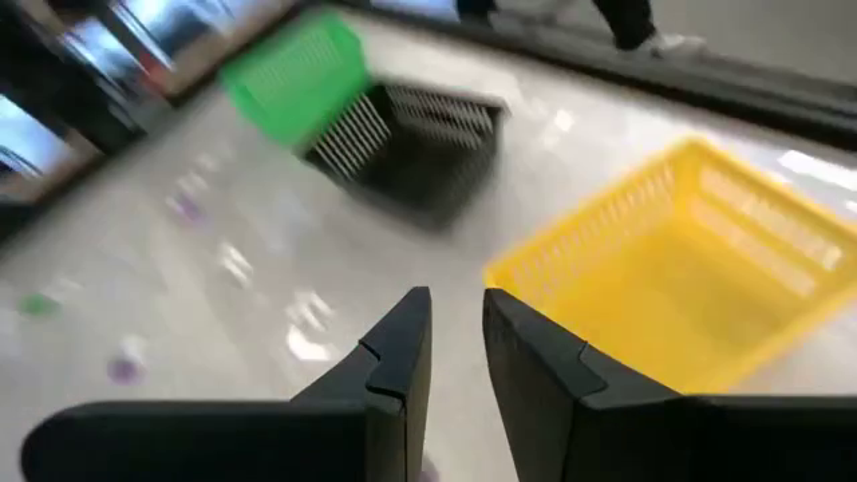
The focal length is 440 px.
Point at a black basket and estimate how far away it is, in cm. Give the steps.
Location: (406, 149)
Edge pixels: (376, 203), (432, 92)
Apparent span = sqrt((432 - 376)^2 + (203 - 92)^2) = 124 px
True span ≈ 10.6 cm
Distance = focal length * true span / apparent span = 440 * 10.6 / 124 = 37.6 cm
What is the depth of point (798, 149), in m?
0.27
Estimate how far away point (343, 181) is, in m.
0.37
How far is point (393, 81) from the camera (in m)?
0.38
